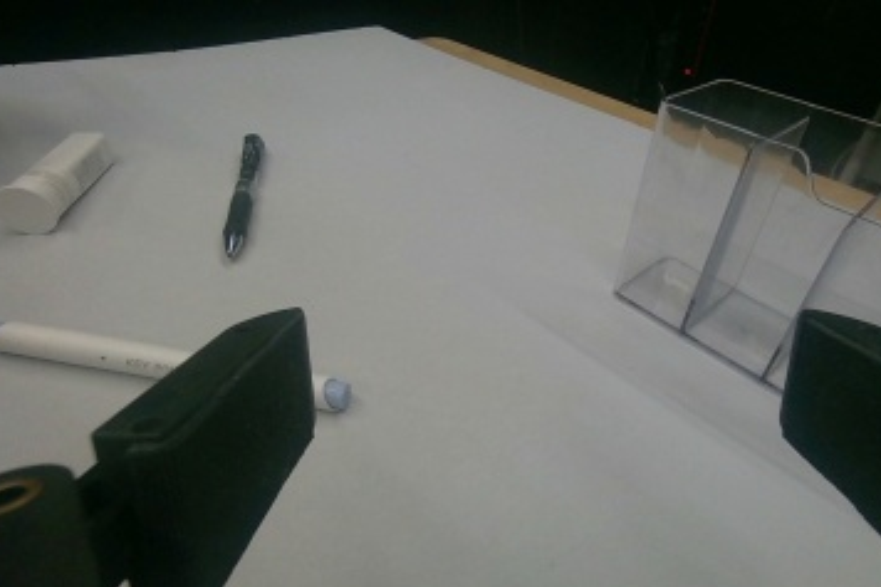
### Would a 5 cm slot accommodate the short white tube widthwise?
Yes

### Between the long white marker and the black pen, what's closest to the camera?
long white marker

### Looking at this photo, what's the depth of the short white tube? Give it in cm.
28.5

